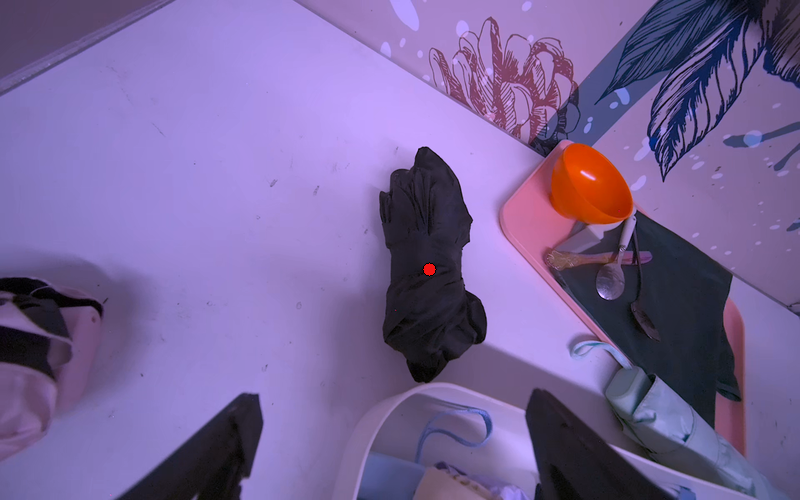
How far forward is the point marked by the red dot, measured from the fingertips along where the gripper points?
13.2 centimetres
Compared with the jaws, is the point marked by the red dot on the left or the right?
right
